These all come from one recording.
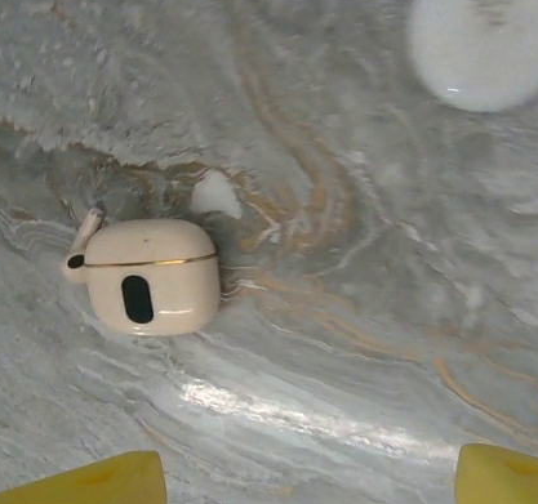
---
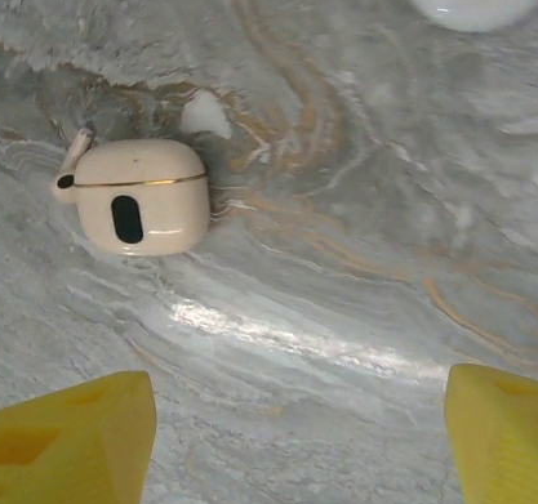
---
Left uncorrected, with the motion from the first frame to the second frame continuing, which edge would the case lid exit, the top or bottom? top
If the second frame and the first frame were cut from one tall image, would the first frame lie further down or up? up
